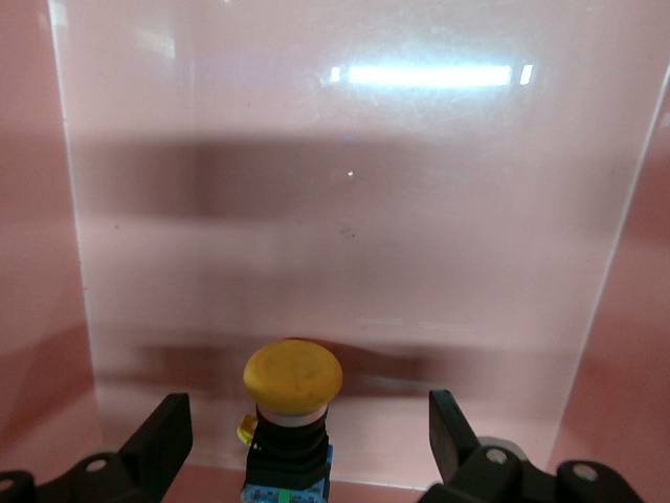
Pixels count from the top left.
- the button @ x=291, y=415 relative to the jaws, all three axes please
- It needs 0.7 centimetres left, 0.1 centimetres down and 1.0 centimetres back.
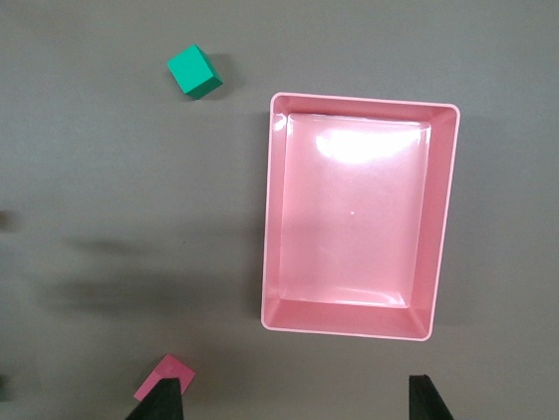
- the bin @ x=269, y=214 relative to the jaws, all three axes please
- It needs 5.7 centimetres left, 5.2 centimetres up and 38.5 centimetres forward.
